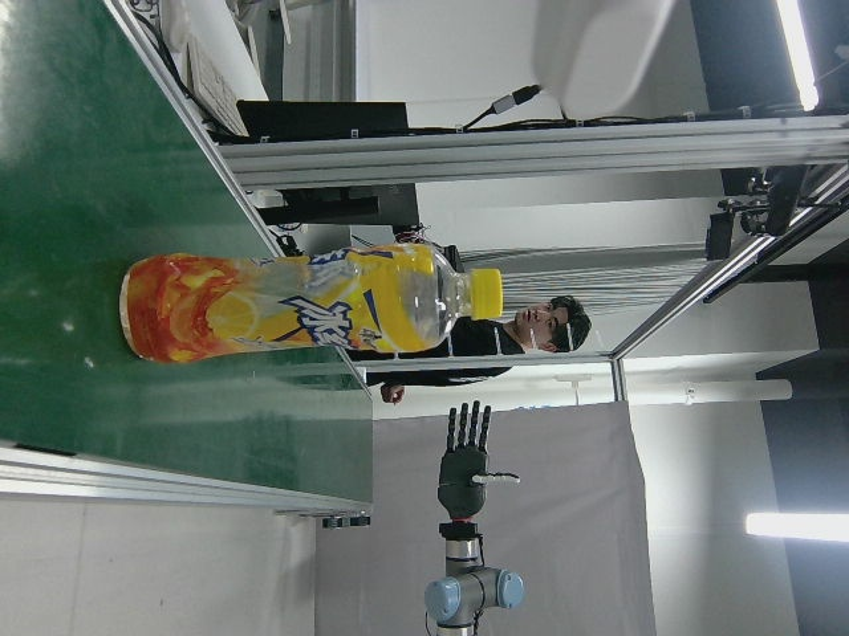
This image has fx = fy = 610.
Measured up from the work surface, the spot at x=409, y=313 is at 17 cm.
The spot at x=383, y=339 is 15 cm above the work surface.
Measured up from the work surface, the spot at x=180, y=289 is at 4 cm.
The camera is 19 cm above the work surface.
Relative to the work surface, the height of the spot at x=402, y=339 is 16 cm.
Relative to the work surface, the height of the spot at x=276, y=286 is 9 cm.
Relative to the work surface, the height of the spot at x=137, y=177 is 0 cm.
